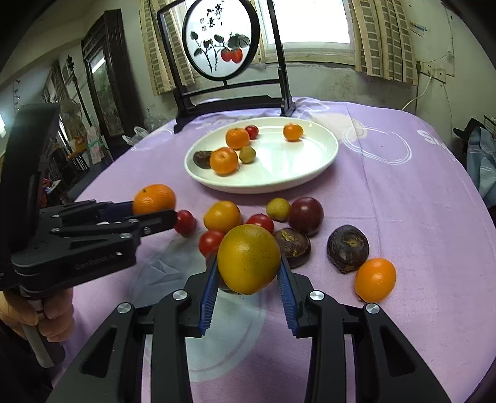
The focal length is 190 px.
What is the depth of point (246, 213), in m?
0.236
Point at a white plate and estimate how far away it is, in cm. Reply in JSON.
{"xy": [283, 164], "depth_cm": 28.9}
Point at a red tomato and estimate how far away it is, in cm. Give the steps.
Pixel: (260, 220)
Opposite edges: (250, 217), (273, 226)
Span in pixels = √((273 − 250)² + (226 − 217)²) = 25 px
True span ≈ 2.5 cm
Distance from the camera = focal length × true span ÷ span in pixels = 190 × 2.5 ÷ 25 = 19.0 cm
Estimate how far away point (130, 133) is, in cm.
130.1
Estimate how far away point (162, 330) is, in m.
0.054
